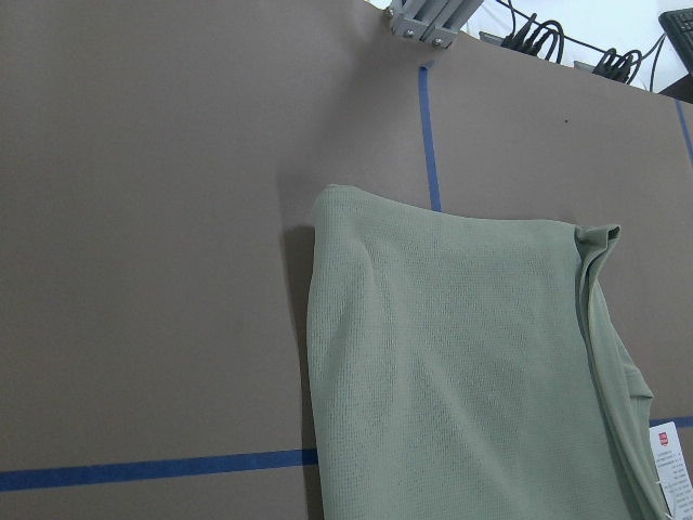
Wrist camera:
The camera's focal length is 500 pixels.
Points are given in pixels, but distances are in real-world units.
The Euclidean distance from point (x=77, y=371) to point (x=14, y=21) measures 0.247 metres.
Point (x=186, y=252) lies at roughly 0.345 metres from the camera.
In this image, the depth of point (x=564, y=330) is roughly 0.459 metres.
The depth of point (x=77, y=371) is 0.298 metres.
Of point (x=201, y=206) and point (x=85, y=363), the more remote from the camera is point (x=201, y=206).
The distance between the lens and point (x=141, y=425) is 0.302 metres.
